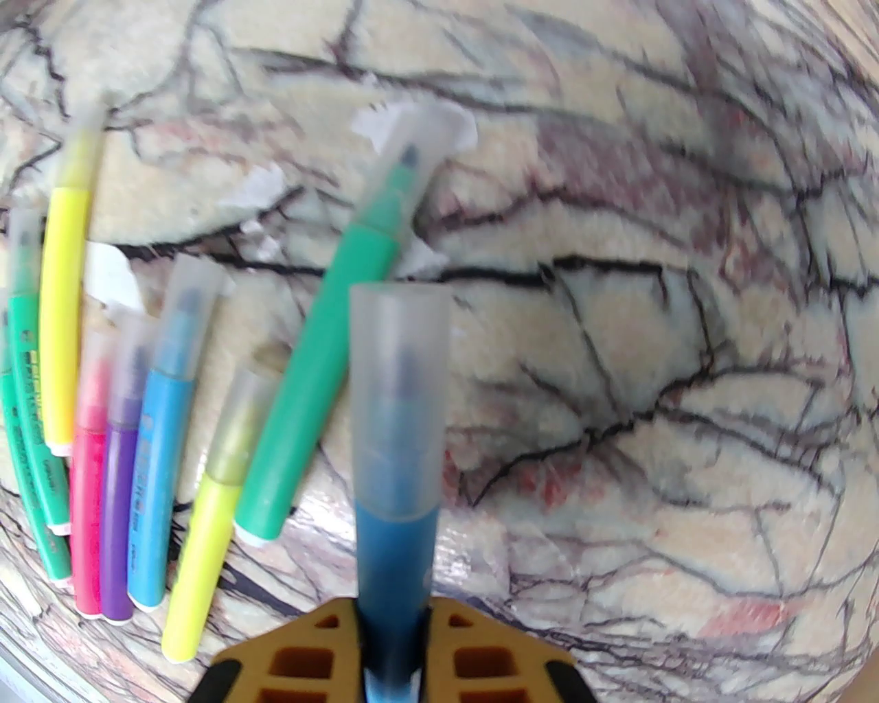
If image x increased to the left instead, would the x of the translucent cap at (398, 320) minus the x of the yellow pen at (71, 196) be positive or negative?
negative

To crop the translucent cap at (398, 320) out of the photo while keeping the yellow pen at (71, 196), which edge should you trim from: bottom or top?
bottom

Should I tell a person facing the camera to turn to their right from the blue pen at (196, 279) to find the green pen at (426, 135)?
no

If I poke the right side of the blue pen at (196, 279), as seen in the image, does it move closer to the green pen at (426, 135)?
no

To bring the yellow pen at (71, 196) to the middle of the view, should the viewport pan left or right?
left

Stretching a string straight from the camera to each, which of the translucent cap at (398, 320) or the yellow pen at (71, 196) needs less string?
the translucent cap

